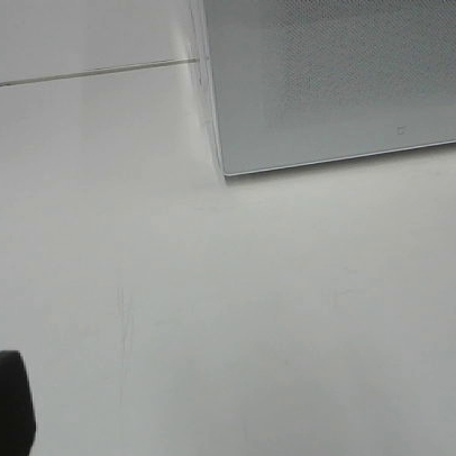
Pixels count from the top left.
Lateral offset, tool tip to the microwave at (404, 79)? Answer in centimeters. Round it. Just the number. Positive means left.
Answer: -13
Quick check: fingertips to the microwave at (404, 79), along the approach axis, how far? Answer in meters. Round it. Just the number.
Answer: 0.40
